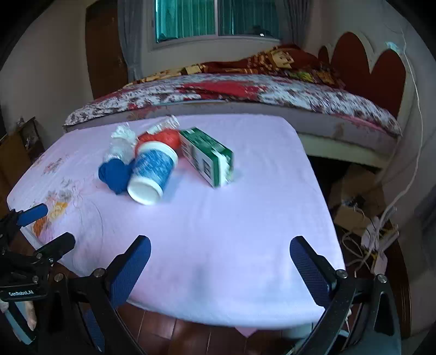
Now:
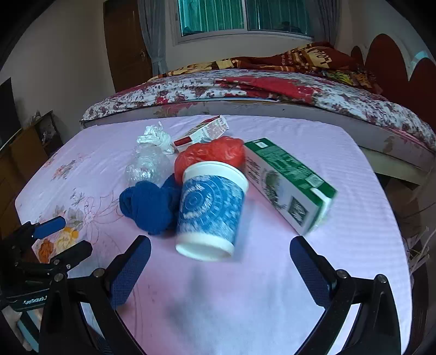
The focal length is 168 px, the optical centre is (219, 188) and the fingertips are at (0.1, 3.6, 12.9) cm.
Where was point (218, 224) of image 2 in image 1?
[150, 173]
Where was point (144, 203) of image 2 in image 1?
[114, 171]
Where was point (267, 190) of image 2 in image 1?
[193, 160]
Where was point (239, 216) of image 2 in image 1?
[168, 173]
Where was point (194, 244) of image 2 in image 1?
[136, 183]
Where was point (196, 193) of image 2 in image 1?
[141, 159]
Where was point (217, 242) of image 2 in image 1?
[149, 182]
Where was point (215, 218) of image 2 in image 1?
[149, 169]
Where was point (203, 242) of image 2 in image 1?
[141, 181]
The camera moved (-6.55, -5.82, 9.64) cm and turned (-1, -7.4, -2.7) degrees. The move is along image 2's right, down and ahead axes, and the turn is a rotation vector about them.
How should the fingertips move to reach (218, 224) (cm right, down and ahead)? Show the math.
Match in image 1: (150, 173)
Lens distortion: small
Corrected for the turn = (150, 173) rotated by (1, 7.4, 2.7) degrees = (175, 168)
Shift in y = 168 - 224 = -56 px
Pixels from centre = 168 - 188 = -20 px
Depth = (focal length * move down - pixels from centre * move ahead) / shift = (168 * (-5.82) - (-20) * 9.64) / (-56) = (-977.76 - (-192.8)) / (-56) = -784.96 / (-56) = 14.0 cm
Right of the camera = (x - centre x) * depth / focal length = (218 - 219) * 14.0 / 168 = -0.1 cm
Down from the camera = (y - centre y) * depth / focal length = (224 - 188) * 14.0 / 168 = 3.0 cm
From the fingertips = (right, down, depth) - fingertips = (-0.1, 3.0, 14.0) - (0.1, 3.6, 12.9) = (-0.2, -0.6, 1.1) cm
Would closing now pinch that exact spot? maybe
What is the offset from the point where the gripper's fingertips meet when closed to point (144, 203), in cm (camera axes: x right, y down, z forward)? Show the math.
Match in image 1: (114, 171)
Lens distortion: too large to triangulate
Depth: about 15.9 cm
Right of the camera: about -7.7 cm
Down from the camera: about 1.5 cm
From the fingertips = (right, down, depth) - fingertips = (-7.7, 1.5, 15.9) - (0.1, 3.6, 12.9) = (-7.8, -2.1, 3.0) cm
Would closing now pinch that exact spot? no
